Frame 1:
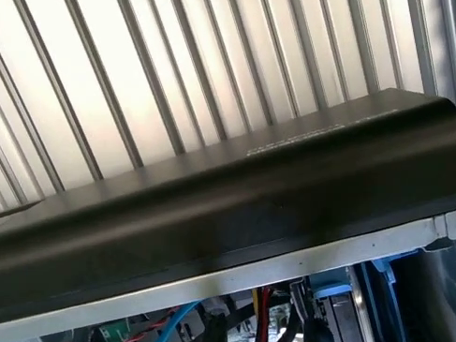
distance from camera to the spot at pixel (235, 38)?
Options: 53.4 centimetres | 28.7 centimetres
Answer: 28.7 centimetres
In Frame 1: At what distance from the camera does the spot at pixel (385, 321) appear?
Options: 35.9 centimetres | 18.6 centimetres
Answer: 18.6 centimetres
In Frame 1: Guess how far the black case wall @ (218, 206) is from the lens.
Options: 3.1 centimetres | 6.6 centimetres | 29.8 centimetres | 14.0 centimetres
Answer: 14.0 centimetres
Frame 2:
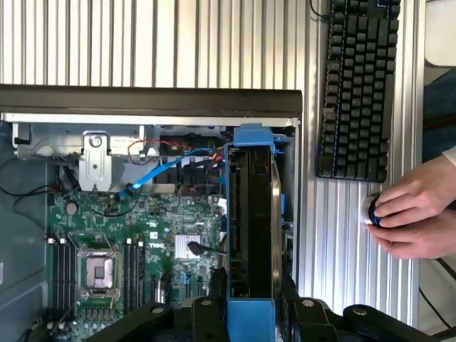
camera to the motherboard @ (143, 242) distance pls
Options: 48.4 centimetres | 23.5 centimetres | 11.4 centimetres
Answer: 48.4 centimetres
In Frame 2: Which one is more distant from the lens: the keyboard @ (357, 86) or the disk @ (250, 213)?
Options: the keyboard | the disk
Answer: the keyboard
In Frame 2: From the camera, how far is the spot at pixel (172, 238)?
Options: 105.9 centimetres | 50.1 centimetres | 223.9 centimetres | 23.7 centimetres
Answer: 50.1 centimetres
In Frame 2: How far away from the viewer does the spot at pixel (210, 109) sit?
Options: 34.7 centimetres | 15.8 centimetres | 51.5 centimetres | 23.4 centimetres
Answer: 34.7 centimetres
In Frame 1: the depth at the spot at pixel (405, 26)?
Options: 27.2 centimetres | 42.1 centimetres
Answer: 27.2 centimetres
